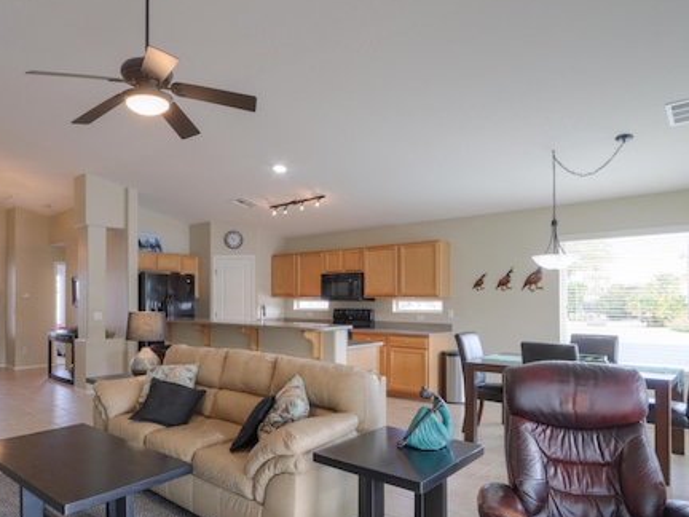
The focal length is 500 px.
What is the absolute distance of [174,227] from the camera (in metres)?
8.21

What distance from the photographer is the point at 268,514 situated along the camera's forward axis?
7.90 ft

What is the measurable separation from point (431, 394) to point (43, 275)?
885cm

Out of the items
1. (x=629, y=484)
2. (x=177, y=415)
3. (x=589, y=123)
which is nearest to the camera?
(x=629, y=484)

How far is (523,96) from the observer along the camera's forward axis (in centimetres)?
387

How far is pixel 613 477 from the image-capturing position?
2.37 meters

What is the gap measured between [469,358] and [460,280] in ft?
6.50

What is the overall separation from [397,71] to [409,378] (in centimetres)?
410

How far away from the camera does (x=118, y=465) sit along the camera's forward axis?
2.35 m

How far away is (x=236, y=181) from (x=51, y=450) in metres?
4.26

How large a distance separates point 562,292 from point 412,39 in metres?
3.84

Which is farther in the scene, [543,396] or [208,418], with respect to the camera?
[208,418]

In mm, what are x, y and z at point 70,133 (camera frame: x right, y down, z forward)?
(-2987, -1368, 5134)

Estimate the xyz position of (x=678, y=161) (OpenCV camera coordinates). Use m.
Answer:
(2.85, -0.82, 4.76)

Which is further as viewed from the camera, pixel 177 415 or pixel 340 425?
pixel 177 415

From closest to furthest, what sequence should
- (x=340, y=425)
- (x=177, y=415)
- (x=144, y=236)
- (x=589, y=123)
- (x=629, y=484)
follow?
(x=629, y=484) < (x=340, y=425) < (x=177, y=415) < (x=589, y=123) < (x=144, y=236)

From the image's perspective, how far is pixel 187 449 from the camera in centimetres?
282

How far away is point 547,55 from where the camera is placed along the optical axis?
11.1 feet

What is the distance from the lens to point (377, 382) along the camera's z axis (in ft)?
10.2

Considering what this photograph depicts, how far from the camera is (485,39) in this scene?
10.8 feet

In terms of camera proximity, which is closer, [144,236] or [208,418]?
[208,418]

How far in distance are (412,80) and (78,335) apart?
215 inches

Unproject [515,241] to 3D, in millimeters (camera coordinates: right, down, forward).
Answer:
(2049, -194, 6420)
